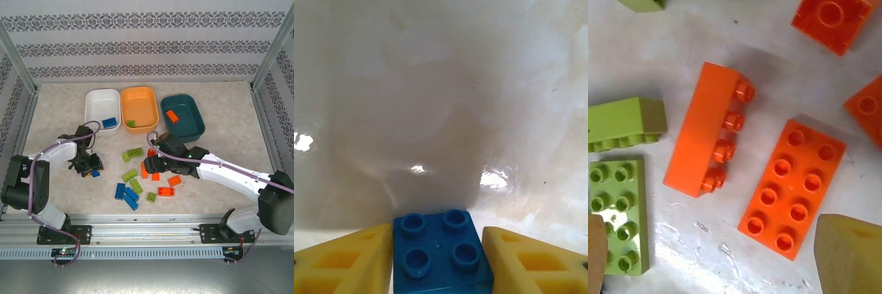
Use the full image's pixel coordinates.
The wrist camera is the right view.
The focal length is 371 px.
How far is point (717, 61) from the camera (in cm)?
21.2
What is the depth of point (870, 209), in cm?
18.1
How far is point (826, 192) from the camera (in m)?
0.188
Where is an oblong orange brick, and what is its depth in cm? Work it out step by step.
Pixel: (793, 188)
Endpoints: (765, 245), (819, 131)
Size in the image = √((819 − 765)² + (245 − 131)²) = 126 px
Physical size ≈ 6.2 cm
Distance = focal length × physical size ÷ size in the image = 371 × 6.2 ÷ 126 = 18.3 cm
